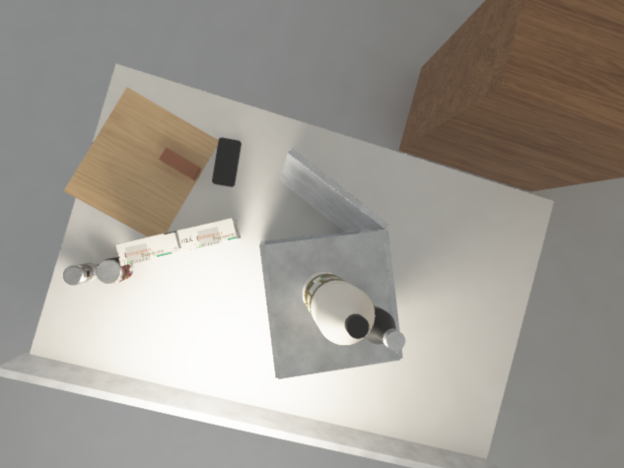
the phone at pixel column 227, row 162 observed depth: 1.26 metres.
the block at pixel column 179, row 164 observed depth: 1.21 metres.
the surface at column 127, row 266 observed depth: 1.18 metres.
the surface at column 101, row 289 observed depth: 1.23 metres.
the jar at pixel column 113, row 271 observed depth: 1.13 metres.
